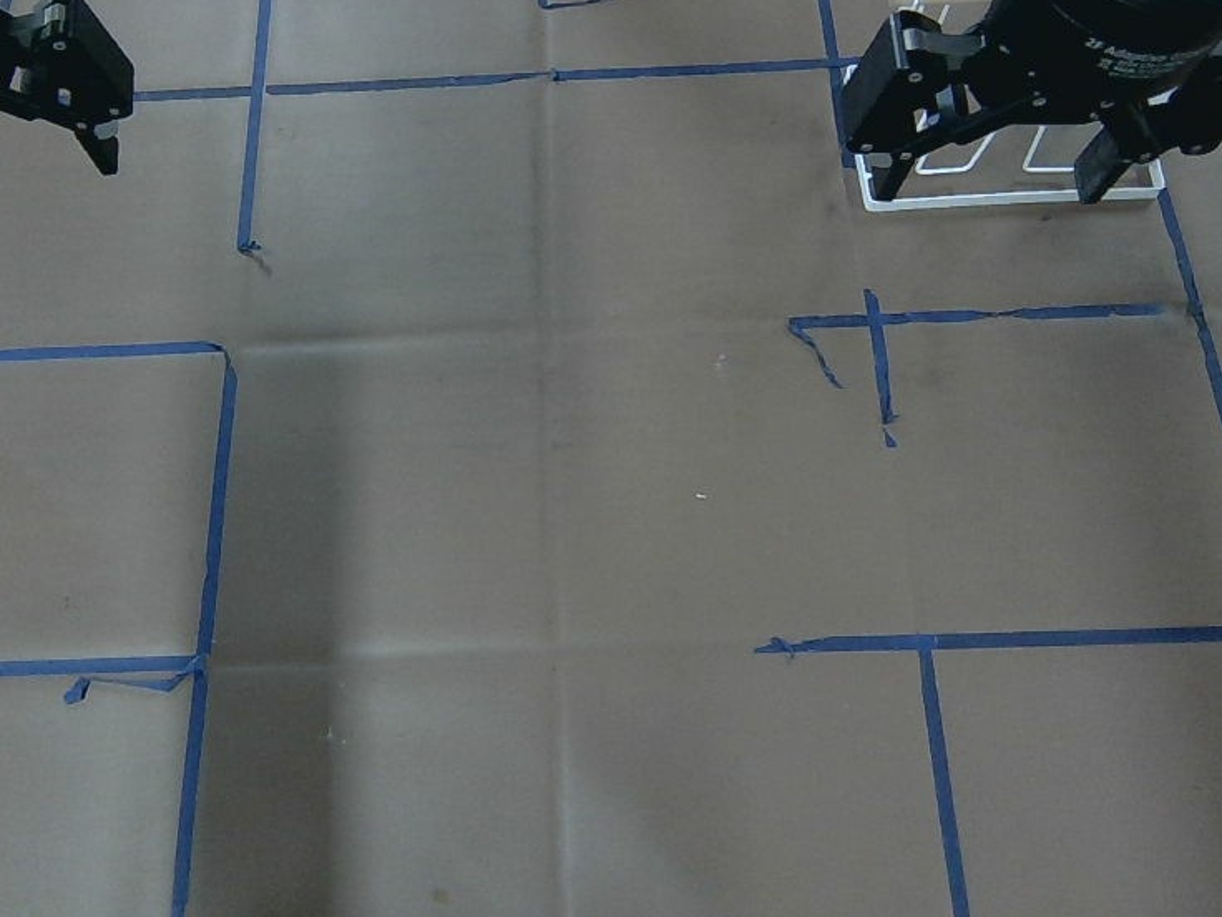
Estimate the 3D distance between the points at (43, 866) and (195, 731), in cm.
12.2
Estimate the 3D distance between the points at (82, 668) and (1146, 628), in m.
0.720
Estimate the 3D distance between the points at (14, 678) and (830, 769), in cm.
55.3
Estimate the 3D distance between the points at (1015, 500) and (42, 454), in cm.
70.6
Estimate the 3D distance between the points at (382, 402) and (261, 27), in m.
0.382
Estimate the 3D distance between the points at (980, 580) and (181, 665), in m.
0.550
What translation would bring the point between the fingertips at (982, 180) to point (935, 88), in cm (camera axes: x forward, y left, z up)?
-5.6, 4.1, 2.9
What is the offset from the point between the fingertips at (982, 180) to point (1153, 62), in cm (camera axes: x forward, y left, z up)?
-14.2, 0.0, 1.8
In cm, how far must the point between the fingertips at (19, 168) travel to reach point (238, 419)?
32.2
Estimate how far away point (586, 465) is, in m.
0.838
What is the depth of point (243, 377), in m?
0.883
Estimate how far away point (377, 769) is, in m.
0.762
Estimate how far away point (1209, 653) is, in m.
0.768
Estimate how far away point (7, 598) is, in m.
0.824
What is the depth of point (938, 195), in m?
0.910
